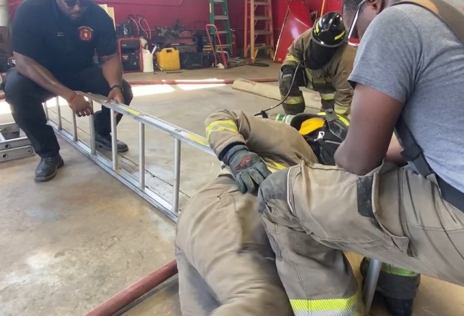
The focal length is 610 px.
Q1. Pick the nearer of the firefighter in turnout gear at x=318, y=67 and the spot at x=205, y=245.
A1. the spot at x=205, y=245

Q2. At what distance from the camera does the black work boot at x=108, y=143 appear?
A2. 4.29 metres

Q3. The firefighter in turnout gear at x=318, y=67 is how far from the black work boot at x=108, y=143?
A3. 1.61 metres

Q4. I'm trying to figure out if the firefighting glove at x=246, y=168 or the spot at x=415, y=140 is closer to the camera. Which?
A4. the spot at x=415, y=140

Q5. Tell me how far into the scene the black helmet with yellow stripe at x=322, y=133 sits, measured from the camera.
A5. 3.03 metres

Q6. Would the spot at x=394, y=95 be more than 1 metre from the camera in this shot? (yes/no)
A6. yes

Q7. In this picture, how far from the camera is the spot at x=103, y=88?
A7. 4.14 metres

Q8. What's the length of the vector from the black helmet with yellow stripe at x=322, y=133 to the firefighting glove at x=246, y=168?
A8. 0.51 metres

